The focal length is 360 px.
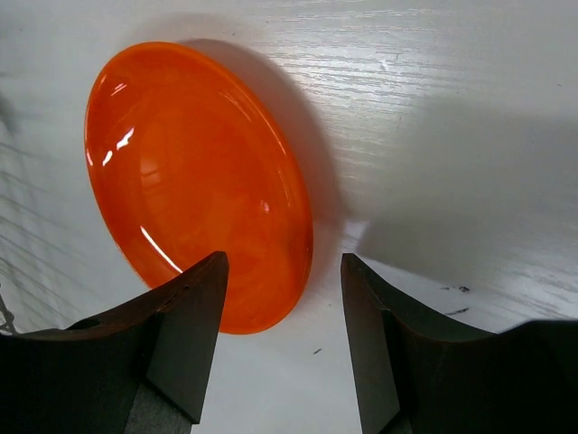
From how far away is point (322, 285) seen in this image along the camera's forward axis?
0.560 feet

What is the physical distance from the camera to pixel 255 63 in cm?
14.5

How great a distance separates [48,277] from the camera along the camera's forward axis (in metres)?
0.356

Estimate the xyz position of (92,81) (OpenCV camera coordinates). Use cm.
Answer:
(-11.9, -7.7, 20.4)

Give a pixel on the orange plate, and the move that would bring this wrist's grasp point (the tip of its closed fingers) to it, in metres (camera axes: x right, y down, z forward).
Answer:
[191,181], offset (-0.049, -0.036, 0.034)

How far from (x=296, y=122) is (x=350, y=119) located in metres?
0.024

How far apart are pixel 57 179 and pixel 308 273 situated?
22.4 cm

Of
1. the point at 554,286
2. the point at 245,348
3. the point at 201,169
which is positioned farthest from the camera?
the point at 245,348

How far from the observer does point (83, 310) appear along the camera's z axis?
34.1cm

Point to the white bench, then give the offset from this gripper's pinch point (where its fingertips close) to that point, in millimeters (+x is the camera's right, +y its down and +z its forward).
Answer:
(470, 109), offset (61, -52, -37)

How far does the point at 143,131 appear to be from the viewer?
0.606ft

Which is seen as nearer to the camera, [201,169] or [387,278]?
[387,278]

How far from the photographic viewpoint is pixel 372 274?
11.4cm

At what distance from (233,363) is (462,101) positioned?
0.683 ft

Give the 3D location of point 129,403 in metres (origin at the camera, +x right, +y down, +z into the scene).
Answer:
(-0.031, 0.035, 0.066)

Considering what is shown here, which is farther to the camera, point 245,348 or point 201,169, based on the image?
point 245,348

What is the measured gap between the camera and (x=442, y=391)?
0.172 feet

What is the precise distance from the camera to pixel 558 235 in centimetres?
11.2

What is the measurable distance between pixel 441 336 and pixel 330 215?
0.093m
